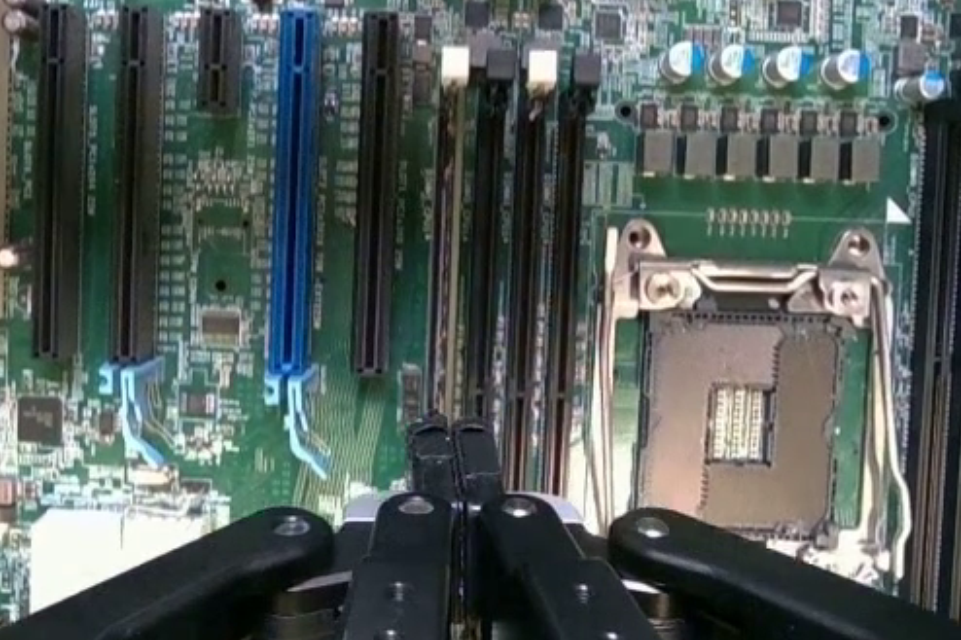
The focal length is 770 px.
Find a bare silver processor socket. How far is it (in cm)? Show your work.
Location: (740, 407)
Edges: (596, 362), (894, 406)
Span in the image = √((894 − 596)² + (406 − 362)²) = 301 px
Real span ≈ 7.7 cm
Depth = focal length × real span / span in the image = 770 × 7.7 / 301 = 19.7 cm
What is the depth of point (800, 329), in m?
0.194
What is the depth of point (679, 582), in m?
0.096
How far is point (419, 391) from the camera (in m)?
0.199
